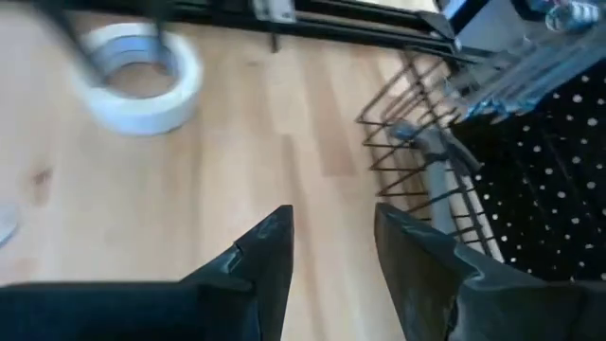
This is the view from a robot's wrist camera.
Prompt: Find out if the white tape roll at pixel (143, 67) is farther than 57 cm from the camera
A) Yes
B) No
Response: B) No

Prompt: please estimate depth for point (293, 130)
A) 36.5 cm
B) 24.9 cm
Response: A) 36.5 cm

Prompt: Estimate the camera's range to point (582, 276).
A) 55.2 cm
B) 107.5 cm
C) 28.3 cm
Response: C) 28.3 cm

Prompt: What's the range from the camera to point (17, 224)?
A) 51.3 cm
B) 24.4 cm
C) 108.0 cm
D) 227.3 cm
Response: B) 24.4 cm

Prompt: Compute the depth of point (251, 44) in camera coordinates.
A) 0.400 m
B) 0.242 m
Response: A) 0.400 m

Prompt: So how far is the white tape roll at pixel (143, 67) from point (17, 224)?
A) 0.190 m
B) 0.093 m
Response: A) 0.190 m

